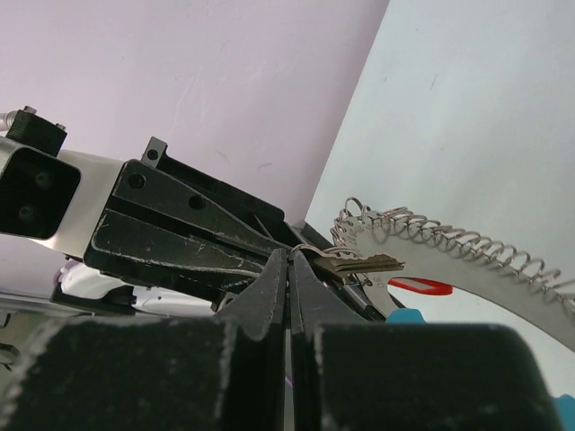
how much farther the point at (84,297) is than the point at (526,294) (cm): 27.6
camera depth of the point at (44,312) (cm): 69.5
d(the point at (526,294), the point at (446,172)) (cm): 29.1
